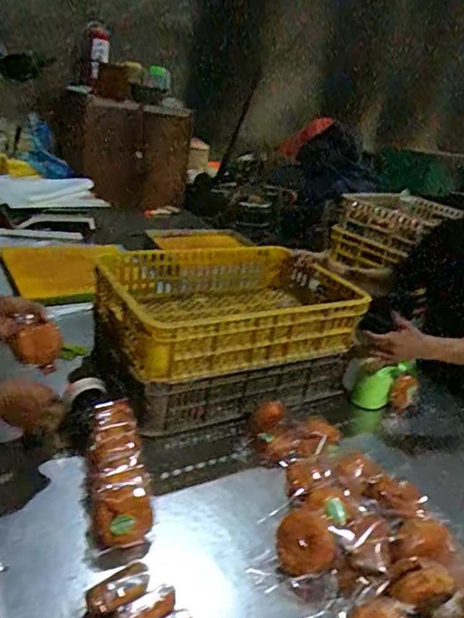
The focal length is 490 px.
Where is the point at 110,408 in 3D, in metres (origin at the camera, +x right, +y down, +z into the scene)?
(-0.263, 0.216, 1.073)

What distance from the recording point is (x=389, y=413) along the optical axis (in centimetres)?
131.0

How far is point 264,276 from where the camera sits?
1604mm

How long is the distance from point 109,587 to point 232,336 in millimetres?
548

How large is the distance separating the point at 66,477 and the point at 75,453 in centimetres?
5.9

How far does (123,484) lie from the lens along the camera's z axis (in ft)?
2.821

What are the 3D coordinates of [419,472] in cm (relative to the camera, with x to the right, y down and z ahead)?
(41.2, 35.9, 108.9)

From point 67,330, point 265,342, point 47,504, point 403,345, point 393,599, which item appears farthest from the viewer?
point 67,330

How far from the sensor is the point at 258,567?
2.687ft

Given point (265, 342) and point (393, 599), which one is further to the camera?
point (265, 342)

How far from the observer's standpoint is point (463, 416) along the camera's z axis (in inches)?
51.21

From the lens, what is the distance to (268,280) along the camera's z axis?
5.277 ft

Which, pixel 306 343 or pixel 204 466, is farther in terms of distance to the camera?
pixel 306 343

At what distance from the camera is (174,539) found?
33.96 inches

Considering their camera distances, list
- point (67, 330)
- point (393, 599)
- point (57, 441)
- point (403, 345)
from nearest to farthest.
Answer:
point (393, 599) < point (57, 441) < point (403, 345) < point (67, 330)

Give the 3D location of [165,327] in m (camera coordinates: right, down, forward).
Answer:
(-0.139, 0.040, 1.039)

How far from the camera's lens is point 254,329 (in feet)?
3.679

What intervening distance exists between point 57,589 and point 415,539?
562 mm

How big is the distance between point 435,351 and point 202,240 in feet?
2.370

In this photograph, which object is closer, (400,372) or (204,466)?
(204,466)

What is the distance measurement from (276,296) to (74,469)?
85.1cm

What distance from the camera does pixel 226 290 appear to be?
157.7cm

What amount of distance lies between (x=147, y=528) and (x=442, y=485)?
645 mm
